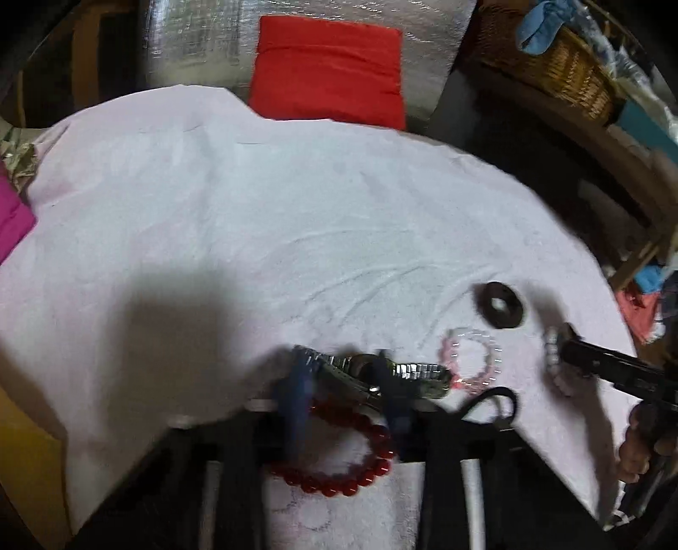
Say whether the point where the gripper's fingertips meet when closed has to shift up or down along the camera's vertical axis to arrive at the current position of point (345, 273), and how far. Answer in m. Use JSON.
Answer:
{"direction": "up", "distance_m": 0.046}

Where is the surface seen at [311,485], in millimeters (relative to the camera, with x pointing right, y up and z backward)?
(-13, -91, -96)

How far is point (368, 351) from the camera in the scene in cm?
14.3

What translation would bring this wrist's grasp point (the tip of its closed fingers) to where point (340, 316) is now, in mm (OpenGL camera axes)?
(1, 20, -24)

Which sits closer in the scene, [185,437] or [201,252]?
[185,437]

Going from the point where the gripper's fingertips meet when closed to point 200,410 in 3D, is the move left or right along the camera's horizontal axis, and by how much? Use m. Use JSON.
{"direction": "left", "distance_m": 0.070}

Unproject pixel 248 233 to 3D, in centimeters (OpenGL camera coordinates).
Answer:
(-6.7, 4.3, -18.4)

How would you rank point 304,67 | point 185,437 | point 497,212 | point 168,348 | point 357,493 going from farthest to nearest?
point 304,67, point 497,212, point 168,348, point 357,493, point 185,437

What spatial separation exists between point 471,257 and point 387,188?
0.116 metres

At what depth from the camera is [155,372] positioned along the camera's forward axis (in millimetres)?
113

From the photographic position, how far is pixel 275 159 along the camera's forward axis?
0.268m

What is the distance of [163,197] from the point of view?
20.2 cm

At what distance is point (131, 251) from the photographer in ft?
0.516

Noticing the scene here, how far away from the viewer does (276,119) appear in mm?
464

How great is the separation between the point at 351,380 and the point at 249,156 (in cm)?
26.9

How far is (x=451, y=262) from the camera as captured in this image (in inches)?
8.02

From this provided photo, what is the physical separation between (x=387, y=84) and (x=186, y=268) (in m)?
0.673

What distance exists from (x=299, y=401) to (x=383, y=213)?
0.185m

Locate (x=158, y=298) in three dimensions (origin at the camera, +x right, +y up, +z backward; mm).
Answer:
(-116, -5, -139)

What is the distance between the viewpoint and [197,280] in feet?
0.499

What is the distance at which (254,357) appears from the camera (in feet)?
0.430

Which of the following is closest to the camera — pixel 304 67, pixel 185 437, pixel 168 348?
pixel 185 437

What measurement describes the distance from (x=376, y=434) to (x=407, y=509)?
1.85 inches

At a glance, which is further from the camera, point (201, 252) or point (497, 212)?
point (497, 212)

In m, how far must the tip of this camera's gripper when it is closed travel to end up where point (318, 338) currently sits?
0.019

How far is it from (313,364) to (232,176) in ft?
0.685
